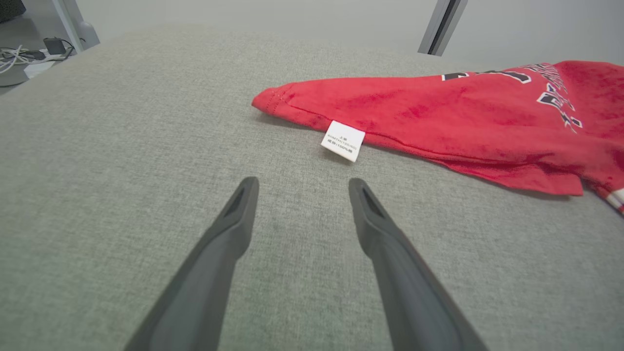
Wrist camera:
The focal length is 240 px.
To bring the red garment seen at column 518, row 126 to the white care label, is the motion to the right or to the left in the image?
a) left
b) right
a
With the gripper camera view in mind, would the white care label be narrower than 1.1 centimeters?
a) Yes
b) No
b
